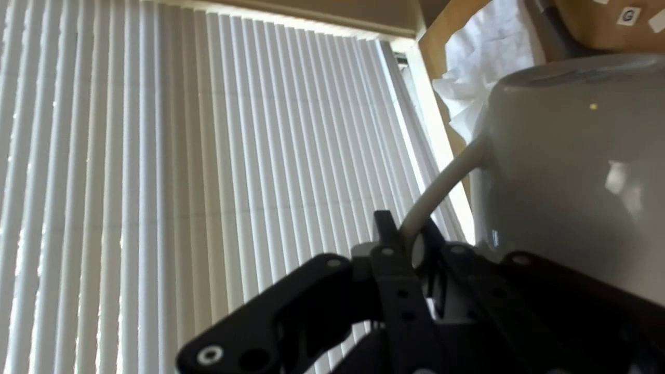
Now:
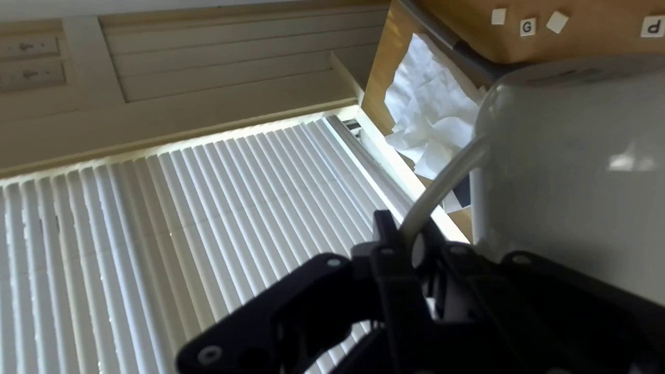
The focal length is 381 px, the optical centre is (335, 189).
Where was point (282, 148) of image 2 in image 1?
[328, 55]
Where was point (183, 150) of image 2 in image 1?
[232, 17]
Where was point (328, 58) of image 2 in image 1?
out of view
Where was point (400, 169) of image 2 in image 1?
[431, 120]
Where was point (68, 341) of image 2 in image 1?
[80, 155]
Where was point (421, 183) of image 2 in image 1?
[448, 139]
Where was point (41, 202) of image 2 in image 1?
[81, 15]
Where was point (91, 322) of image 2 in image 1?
[105, 146]
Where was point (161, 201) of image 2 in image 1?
[198, 60]
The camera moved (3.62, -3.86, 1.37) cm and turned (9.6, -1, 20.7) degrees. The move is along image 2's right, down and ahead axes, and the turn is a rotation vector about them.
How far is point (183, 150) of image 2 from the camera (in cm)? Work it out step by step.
In image 1: (232, 17)
Lens distortion: small
Corrected for the turn = (232, 17) rotated by (-9.6, 1, -20.7) degrees = (204, 131)
Shift in x = 204 - 183 = 21 px
Pixels from centre = 204 - 335 = -131 px
Depth = (focal length * move right - pixels from centre * move ahead) / shift = (381 * 3.62 - (-131) * 1.37) / 21 = (1379.22 - (-179.47)) / 21 = 1558.69 / 21 = 74.2 cm
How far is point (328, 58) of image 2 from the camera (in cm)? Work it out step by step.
In image 1: out of view, so can't triangulate
Estimated depth ~ 100.4 cm
